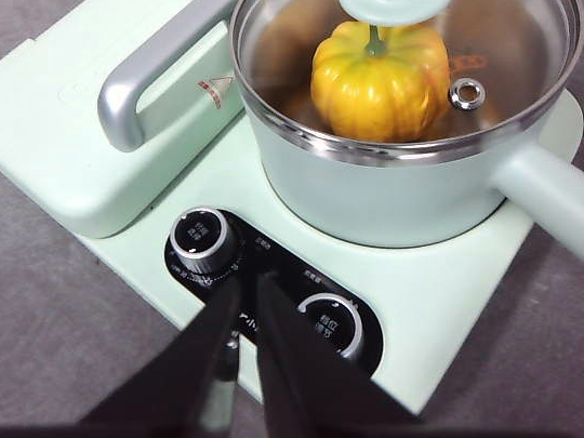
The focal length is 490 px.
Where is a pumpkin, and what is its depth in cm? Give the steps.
Pixel: (381, 78)
Endpoints: (312, 80), (449, 84)
Apparent span = √((449 - 312)² + (84 - 80)²) = 137 px
True span ≈ 7.7 cm
Distance = focal length × true span / apparent span = 490 × 7.7 / 137 = 27.5 cm
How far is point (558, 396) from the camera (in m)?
0.259
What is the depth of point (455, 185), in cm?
21.4
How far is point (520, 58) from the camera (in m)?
0.249
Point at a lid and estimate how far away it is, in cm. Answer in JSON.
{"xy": [508, 27], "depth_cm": 25.6}
